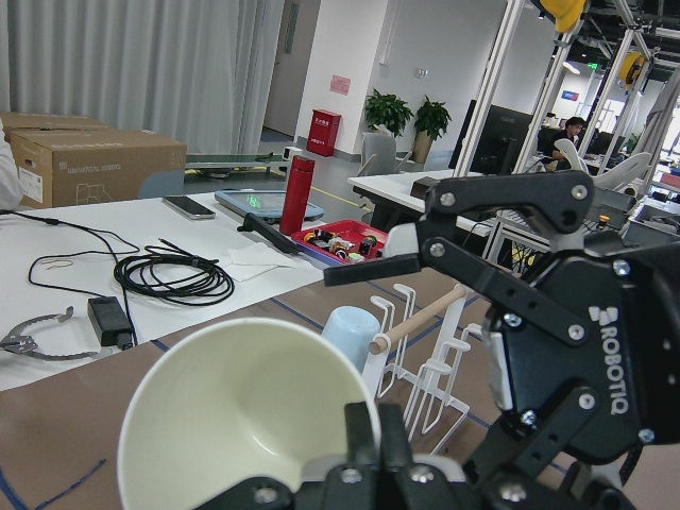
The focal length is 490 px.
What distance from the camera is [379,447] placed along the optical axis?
134mm

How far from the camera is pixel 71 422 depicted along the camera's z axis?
523 mm

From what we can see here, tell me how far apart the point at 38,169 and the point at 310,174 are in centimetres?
197.0

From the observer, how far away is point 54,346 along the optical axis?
0.738m

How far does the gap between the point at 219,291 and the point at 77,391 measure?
0.457 meters

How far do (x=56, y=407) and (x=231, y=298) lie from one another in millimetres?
481

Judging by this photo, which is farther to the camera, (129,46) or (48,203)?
(129,46)

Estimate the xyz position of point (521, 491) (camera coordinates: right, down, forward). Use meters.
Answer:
(0.038, 0.049, 0.104)

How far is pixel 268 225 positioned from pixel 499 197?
3.897 ft

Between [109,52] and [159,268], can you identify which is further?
[109,52]

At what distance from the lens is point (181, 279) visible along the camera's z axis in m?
1.017

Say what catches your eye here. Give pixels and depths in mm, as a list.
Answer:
- red bottle [299,196]: 1368 mm

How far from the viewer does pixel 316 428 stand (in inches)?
7.83

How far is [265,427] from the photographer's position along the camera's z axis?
20.7cm

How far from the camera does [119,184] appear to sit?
2932 millimetres

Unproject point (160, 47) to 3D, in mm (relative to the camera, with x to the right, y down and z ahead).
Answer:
(-1369, -1582, 3711)

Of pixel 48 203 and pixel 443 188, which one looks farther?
pixel 48 203

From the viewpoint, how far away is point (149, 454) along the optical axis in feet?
0.568
